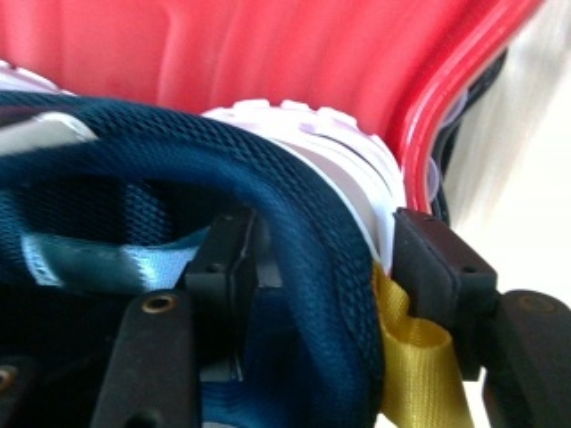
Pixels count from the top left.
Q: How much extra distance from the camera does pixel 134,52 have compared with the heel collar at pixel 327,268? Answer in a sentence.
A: Pixel 134,52 sits 6.1 centimeters further back.
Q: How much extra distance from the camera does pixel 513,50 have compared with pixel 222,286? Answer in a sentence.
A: Pixel 513,50 sits 32.4 centimeters further back.
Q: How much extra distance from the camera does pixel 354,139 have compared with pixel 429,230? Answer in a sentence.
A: Pixel 354,139 sits 5.7 centimeters further back.
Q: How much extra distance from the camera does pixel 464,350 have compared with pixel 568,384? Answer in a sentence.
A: Pixel 464,350 sits 2.2 centimeters further back.
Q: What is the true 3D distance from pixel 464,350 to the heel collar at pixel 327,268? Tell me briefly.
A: 3.0 centimeters or so.
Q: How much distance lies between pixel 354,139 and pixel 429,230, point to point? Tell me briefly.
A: Looks like 6.6 centimeters.
